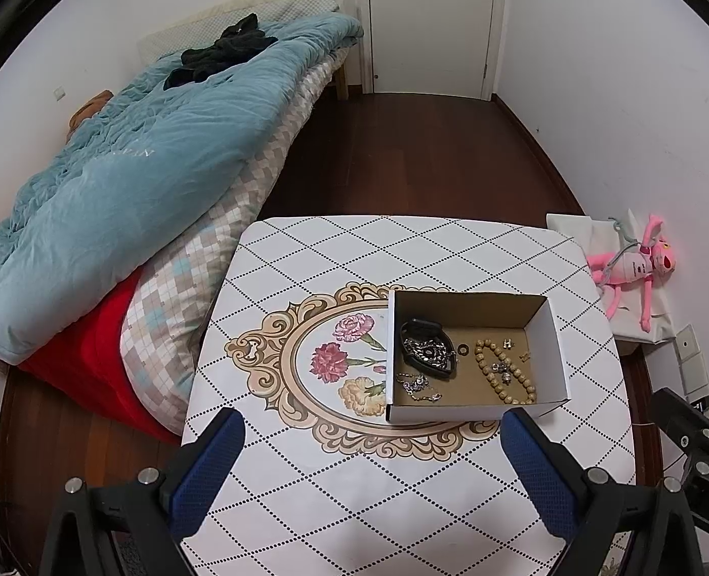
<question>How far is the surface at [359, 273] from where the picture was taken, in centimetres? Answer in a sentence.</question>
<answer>Measured from the camera, the surface at [359, 273] is 41.9 cm away.</answer>
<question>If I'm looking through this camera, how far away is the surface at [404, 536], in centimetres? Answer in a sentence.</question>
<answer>From where the picture was taken, the surface at [404, 536] is about 23.0 cm away.</answer>
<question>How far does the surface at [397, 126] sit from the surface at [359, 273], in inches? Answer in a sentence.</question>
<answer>In the real scene, the surface at [359, 273] and the surface at [397, 126] are separated by 58.6 in, point to point.</answer>
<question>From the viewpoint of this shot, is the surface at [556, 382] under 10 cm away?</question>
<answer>No</answer>
